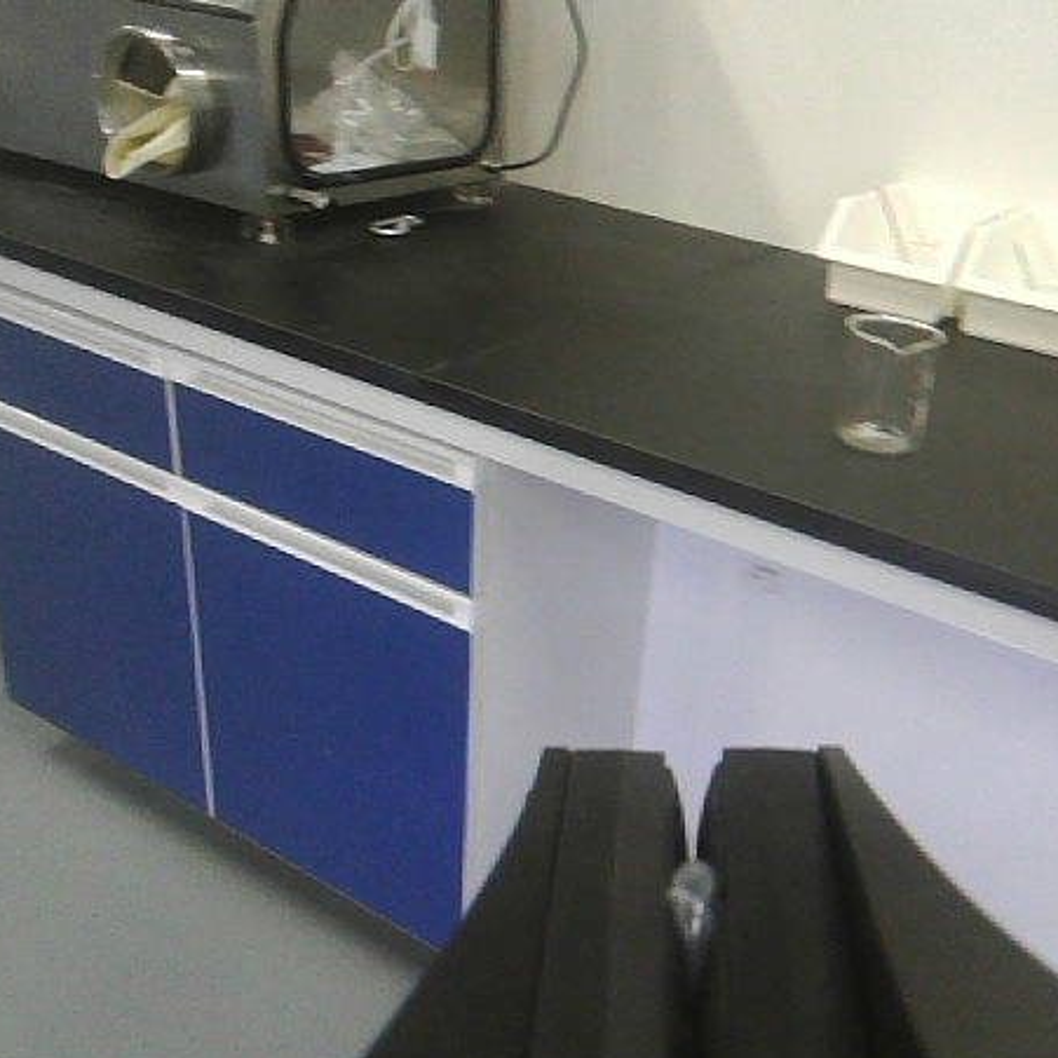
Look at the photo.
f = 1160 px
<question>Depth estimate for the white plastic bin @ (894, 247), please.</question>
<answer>135.5 centimeters</answer>
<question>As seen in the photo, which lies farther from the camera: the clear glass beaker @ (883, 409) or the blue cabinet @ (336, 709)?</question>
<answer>The blue cabinet</answer>
